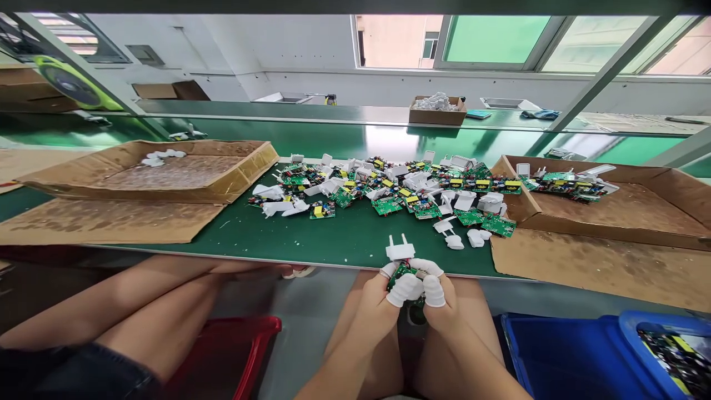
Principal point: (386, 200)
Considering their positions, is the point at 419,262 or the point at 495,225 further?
the point at 495,225

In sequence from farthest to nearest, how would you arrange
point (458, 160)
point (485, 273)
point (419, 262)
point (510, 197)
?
point (458, 160) > point (510, 197) > point (485, 273) > point (419, 262)

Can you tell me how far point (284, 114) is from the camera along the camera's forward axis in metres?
1.49

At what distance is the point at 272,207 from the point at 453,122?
0.86 metres

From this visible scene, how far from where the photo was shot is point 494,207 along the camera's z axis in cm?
35.0

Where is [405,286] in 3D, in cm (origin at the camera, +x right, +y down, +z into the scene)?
(2.0, 11.9, 18.2)

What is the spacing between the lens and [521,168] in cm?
42.5

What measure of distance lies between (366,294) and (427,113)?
3.024 feet

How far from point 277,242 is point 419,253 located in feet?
0.84

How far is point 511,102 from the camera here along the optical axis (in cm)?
123.7

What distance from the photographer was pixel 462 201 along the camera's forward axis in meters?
0.36

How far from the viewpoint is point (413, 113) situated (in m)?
0.80

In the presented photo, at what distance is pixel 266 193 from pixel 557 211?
0.61 meters

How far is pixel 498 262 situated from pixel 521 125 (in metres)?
1.01

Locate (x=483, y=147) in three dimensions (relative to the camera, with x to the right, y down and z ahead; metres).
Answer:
(1.432, -1.033, 2.569)

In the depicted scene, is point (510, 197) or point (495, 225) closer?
point (495, 225)

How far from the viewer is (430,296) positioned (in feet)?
0.59

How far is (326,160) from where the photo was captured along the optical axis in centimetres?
47.7

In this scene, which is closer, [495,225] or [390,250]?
[390,250]

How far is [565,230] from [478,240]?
0.18 meters

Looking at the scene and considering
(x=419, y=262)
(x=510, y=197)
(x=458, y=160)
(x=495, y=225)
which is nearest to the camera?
(x=419, y=262)

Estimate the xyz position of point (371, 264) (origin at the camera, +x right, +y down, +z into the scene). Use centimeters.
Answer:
(-2.4, 13.8, 28.2)

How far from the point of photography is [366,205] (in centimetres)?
38.6
